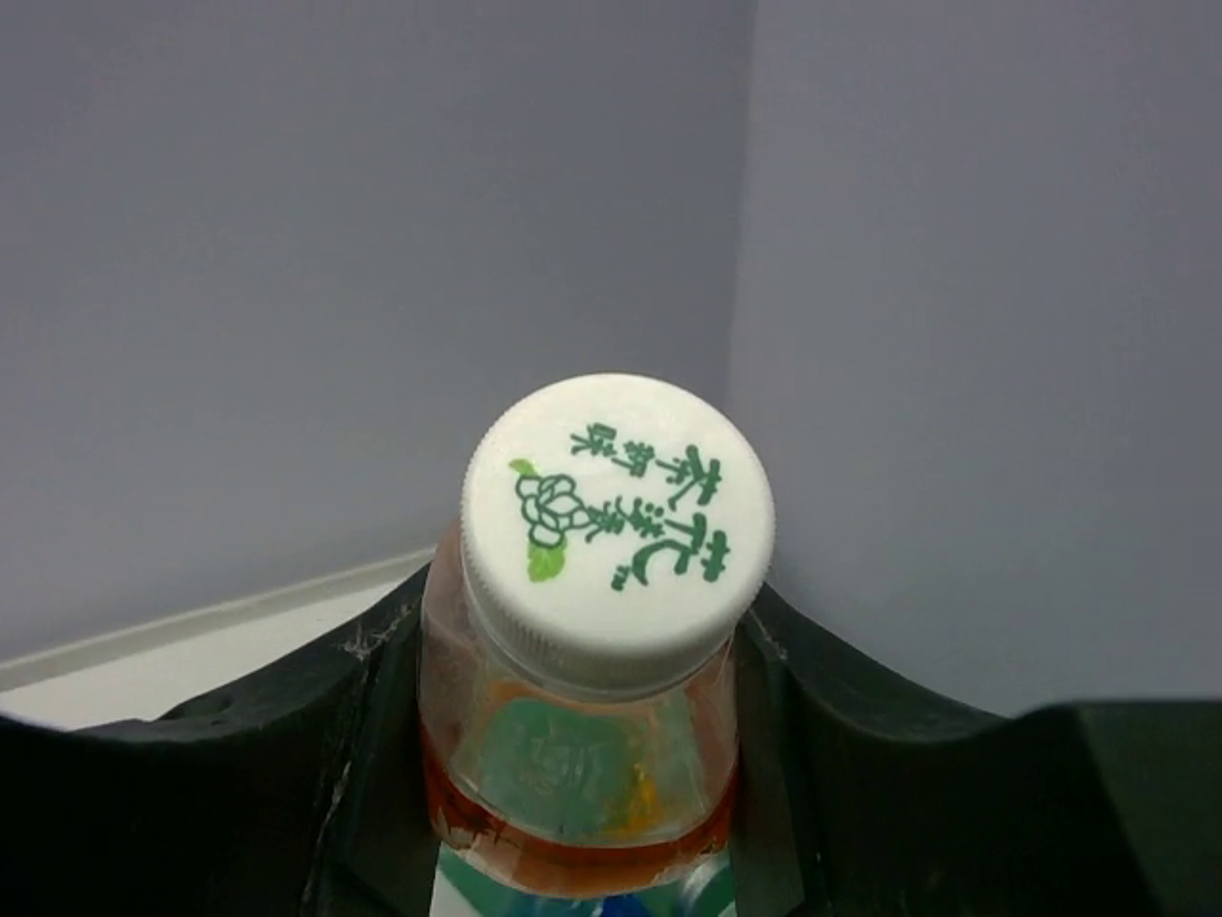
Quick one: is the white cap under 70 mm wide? Yes.
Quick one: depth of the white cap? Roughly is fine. The depth is 77 mm.
